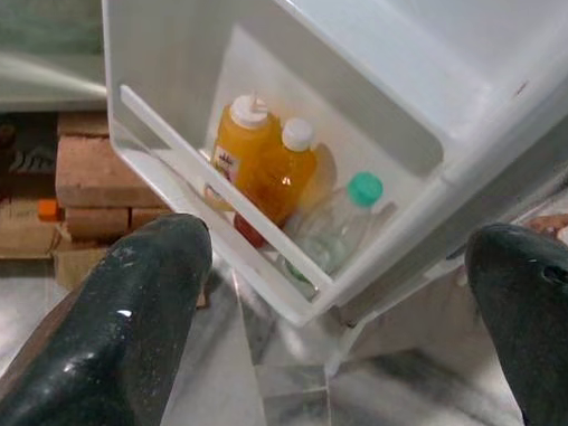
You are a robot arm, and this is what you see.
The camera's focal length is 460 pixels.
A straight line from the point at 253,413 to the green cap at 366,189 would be 53.6 cm long.
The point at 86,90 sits 68.7 cm from the camera.
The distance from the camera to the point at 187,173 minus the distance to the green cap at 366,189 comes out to 16.2 cm.
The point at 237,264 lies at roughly 55.2 cm from the camera.
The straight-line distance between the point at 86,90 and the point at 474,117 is 58.9 cm.
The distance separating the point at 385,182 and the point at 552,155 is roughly 16.5 cm.
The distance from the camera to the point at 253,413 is 76.3 cm.
